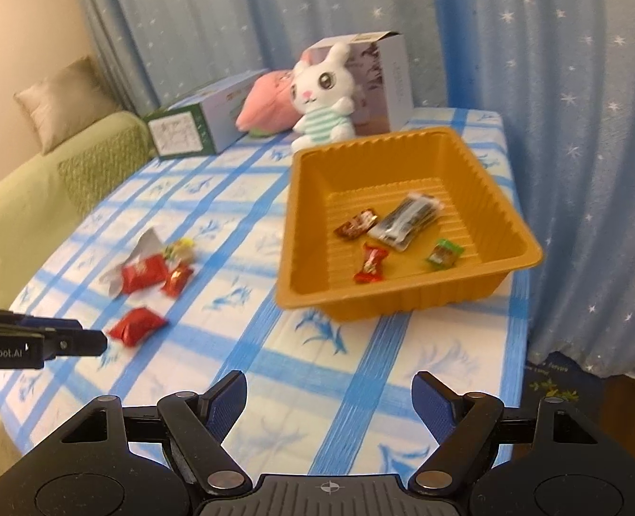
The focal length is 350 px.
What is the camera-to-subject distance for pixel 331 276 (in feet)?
1.21

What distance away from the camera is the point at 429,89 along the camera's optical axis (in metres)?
0.70

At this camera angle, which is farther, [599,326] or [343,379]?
[599,326]

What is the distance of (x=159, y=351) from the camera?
344 millimetres

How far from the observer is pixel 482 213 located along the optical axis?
0.33 m

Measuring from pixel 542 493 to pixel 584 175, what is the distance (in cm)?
76.1

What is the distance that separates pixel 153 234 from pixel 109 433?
0.47m

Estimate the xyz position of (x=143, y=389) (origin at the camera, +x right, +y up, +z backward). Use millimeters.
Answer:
(-177, -128, -310)

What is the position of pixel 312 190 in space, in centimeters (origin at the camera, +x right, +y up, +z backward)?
(-0.7, 8.5, -44.1)

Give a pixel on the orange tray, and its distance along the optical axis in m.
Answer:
[511, 220], 0.276 m

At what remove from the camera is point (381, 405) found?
0.25 m

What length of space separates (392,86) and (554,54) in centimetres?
32.9

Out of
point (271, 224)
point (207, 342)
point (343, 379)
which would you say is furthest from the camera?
point (271, 224)

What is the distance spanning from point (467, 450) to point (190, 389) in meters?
0.29

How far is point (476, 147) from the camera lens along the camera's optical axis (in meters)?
0.52

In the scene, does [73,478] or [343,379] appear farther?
[343,379]

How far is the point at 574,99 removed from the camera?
1.659 ft

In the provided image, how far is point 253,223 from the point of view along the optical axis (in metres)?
0.48
